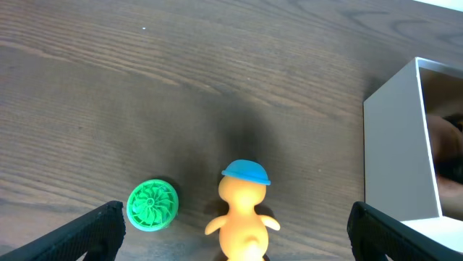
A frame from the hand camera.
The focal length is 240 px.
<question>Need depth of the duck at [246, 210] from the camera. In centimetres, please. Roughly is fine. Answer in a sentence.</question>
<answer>Along the camera's viewing axis, the duck at [246, 210] is 24 cm out.</answer>
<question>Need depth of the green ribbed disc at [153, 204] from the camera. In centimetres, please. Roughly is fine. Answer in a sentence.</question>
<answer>Along the camera's viewing axis, the green ribbed disc at [153, 204] is 24 cm out.</answer>
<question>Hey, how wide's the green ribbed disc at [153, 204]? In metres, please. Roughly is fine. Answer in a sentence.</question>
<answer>Edge to edge, the green ribbed disc at [153, 204] spans 0.05 m.</answer>
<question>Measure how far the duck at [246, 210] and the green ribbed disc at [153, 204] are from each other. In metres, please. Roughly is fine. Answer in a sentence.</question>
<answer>The 3D distance between the duck at [246, 210] and the green ribbed disc at [153, 204] comes to 0.10 m.</answer>
